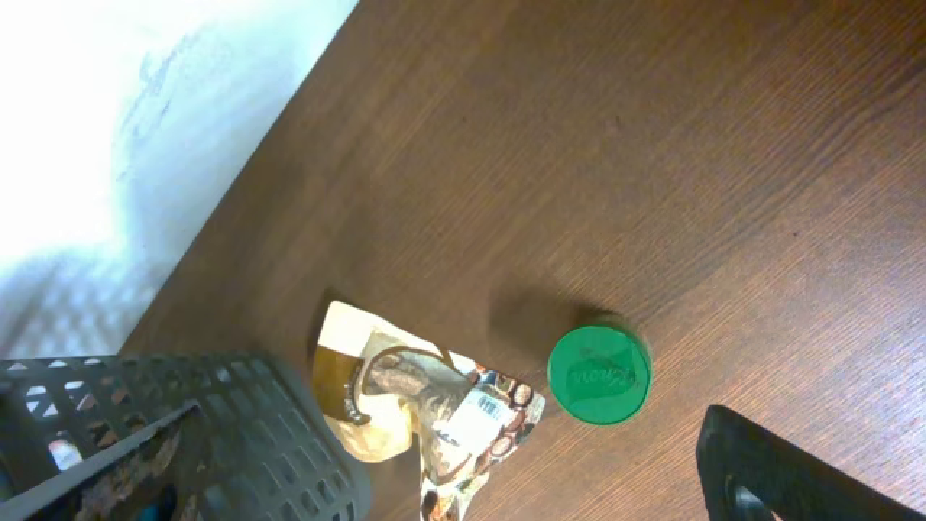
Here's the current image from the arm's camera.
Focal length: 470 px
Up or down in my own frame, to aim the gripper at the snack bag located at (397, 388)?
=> For pointing at the snack bag located at (397, 388), the required vertical shift in the tool frame is down.
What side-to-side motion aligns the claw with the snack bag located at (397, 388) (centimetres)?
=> Compared with the fingertips, the snack bag located at (397, 388) sits off to the side by 5.7 centimetres left.
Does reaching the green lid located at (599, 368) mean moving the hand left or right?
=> Relative to my fingers, the green lid located at (599, 368) is on my right.
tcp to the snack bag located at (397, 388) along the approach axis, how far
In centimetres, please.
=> Ignoring sideways offset, the snack bag located at (397, 388) is ahead of the fingertips along the gripper's pointing direction by 26.0 centimetres.
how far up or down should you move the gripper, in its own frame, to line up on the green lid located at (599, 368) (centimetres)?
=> The gripper's vertical error to the green lid located at (599, 368), expressed in its own frame, is 12.0 centimetres down.
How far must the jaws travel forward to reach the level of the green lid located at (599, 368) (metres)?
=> The approach-axis offset between the TCP and the green lid located at (599, 368) is 0.177 metres.
